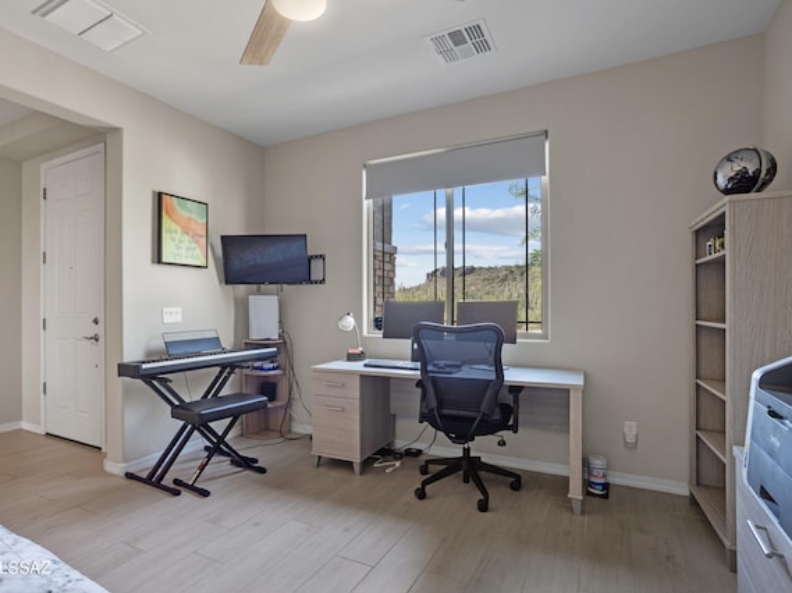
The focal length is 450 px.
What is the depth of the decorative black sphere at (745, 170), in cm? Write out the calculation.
Opposite edges: (713, 170), (777, 170)
True size ≈ 29.3 cm
Size in pixels = 777 − 713 = 64 px
Depth = focal length × true size ÷ size in pixels = 450 × 29.3 ÷ 64 = 206.0 cm
